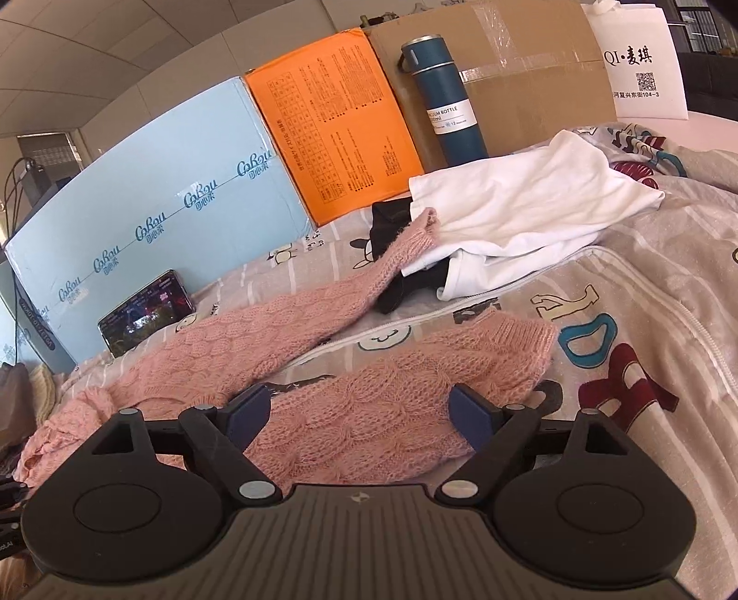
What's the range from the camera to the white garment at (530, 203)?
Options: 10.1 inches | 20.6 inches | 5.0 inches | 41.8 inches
10.1 inches

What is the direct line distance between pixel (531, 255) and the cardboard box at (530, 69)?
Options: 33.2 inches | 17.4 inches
17.4 inches

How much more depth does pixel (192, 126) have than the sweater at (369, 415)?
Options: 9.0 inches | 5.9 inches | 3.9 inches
9.0 inches

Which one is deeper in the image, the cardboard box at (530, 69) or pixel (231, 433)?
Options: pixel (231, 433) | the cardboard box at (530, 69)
the cardboard box at (530, 69)

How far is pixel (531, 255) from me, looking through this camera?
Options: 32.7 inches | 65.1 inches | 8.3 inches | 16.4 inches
8.3 inches

